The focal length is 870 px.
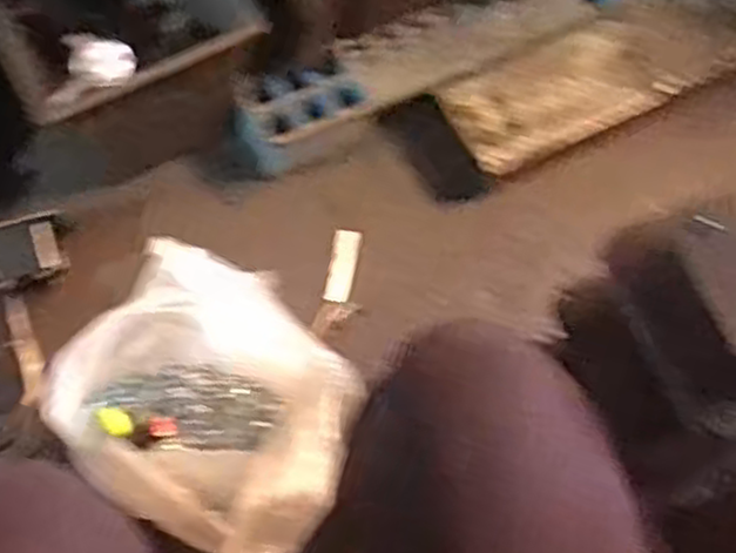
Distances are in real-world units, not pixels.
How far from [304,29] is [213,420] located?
0.478 metres

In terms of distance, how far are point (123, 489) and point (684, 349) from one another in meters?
0.353

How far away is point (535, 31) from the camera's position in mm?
1089

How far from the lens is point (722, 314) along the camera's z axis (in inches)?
19.60

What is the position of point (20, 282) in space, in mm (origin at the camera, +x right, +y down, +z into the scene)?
(-381, 6, 938)

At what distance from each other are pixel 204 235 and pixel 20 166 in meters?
0.241

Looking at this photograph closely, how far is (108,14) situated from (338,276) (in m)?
0.402

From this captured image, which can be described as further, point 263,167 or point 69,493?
point 263,167

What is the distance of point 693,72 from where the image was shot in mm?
1079

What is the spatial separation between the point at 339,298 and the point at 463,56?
1.083ft

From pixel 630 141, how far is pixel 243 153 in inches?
18.31

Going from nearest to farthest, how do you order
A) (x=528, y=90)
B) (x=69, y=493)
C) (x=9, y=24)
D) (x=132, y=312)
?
(x=69, y=493) < (x=132, y=312) < (x=9, y=24) < (x=528, y=90)

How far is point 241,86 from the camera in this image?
3.342 feet

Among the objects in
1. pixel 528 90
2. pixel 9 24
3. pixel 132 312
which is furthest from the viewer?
pixel 528 90

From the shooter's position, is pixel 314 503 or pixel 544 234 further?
pixel 544 234

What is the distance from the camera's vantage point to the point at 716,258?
0.507m

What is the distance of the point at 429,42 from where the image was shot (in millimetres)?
1060

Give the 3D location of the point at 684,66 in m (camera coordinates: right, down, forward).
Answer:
(0.385, -0.255, 1.082)

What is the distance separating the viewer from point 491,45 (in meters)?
1.071

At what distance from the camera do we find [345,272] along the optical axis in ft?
3.315

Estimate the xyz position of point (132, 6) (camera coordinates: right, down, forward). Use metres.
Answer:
(-0.273, -0.312, 1.000)

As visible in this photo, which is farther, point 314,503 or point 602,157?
point 602,157

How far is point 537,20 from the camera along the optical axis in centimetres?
109.2
